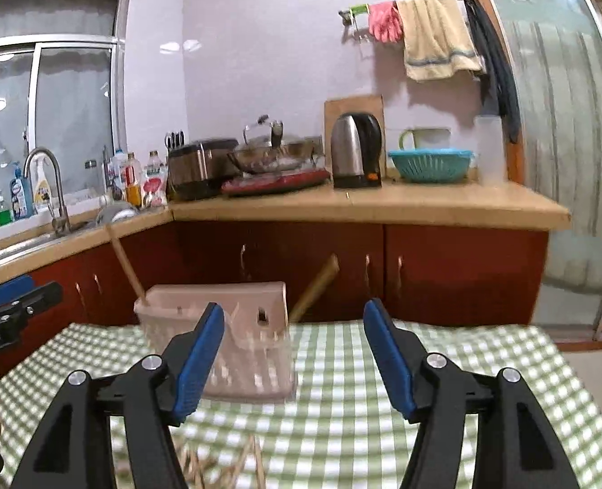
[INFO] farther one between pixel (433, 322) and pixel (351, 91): Pixel (351, 91)
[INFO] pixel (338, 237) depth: 24.3 inches
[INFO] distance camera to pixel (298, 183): 33.5 inches
